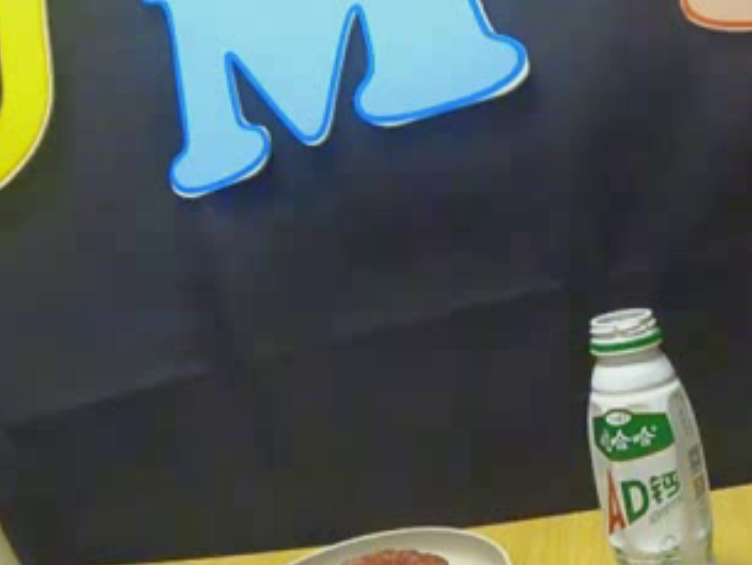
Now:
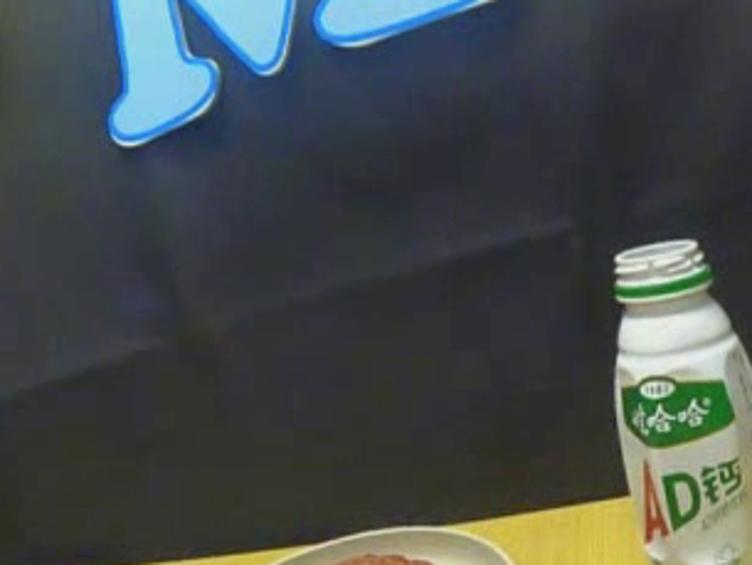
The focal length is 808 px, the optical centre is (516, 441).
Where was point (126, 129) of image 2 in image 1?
[186, 182]
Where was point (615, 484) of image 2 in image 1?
[588, 495]
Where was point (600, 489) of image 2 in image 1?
[578, 502]
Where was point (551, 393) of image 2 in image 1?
[535, 421]
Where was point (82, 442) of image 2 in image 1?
[133, 451]
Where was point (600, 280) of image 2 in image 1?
[580, 334]
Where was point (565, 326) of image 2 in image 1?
[552, 368]
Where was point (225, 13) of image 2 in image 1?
[277, 87]
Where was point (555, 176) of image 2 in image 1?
[549, 243]
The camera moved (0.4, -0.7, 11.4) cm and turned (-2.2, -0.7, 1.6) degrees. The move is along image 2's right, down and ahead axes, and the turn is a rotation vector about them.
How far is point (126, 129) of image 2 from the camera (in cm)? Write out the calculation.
Match in image 1: (186, 182)
Lens distortion: too large to triangulate
Depth by eye ≈ 52.5 cm
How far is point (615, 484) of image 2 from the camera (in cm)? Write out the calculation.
Match in image 1: (588, 495)
Lens distortion: too large to triangulate
Depth by eye ≈ 56.1 cm
